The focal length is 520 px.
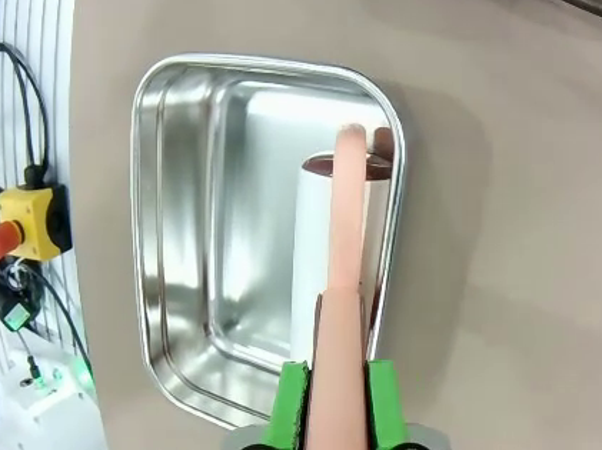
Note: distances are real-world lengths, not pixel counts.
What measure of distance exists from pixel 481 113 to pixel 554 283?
0.085 meters

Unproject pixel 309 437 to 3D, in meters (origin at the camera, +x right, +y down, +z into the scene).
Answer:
(0.001, 0.050, 0.115)

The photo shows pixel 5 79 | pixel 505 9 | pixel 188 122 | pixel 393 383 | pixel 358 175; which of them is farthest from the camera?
pixel 5 79

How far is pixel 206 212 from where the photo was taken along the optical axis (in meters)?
0.287

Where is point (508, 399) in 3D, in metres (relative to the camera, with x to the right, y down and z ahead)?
(0.106, 0.090, 0.243)

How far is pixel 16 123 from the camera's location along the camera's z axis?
580mm

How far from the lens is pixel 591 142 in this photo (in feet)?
0.645

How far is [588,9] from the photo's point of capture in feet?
0.509

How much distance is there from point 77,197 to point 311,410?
280mm

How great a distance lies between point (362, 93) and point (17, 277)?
22.54 inches

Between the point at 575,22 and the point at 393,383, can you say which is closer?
the point at 393,383

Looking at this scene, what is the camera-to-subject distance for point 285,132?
261 mm

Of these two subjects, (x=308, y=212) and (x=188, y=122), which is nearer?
(x=308, y=212)

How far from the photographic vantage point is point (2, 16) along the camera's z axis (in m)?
0.550

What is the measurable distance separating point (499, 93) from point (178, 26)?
176mm

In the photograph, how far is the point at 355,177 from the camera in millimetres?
172

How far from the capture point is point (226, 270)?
11.82 inches

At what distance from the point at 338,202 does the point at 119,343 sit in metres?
0.262

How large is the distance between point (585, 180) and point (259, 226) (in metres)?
0.168

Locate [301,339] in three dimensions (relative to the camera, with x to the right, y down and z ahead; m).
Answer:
(0.000, 0.053, 0.236)

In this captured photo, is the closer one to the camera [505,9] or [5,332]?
[505,9]

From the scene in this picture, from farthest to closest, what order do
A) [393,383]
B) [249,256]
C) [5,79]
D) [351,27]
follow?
[5,79]
[249,256]
[351,27]
[393,383]

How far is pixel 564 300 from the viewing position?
0.218 meters
